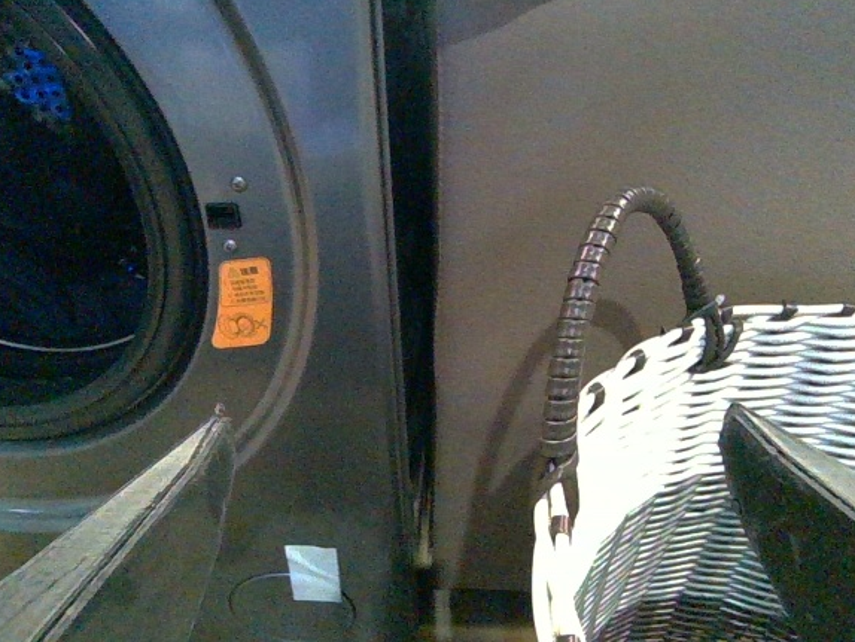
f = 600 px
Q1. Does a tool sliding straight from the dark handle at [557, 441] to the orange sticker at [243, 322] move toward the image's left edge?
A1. yes

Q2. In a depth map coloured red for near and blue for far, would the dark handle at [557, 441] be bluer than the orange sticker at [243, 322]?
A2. no

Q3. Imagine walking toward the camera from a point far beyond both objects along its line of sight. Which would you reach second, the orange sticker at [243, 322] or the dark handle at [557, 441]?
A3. the dark handle

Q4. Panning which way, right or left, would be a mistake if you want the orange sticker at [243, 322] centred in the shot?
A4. right

